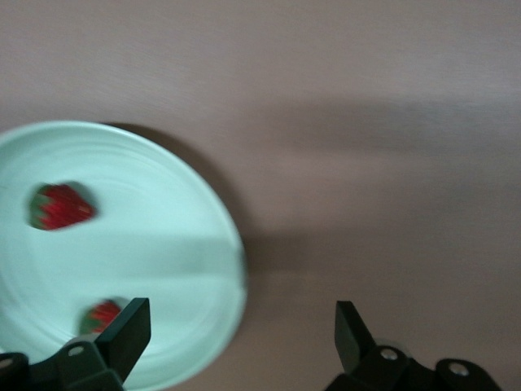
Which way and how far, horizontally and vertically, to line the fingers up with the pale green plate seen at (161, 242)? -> Left 62 mm, up 26 mm.
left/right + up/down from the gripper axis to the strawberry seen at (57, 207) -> Left 117 mm, up 54 mm.
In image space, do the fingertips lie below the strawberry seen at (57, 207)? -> Yes.
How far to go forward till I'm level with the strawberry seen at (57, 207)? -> 34 mm.
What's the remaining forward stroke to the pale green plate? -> 61 mm.
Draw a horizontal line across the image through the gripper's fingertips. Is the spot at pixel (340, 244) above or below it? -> Above.
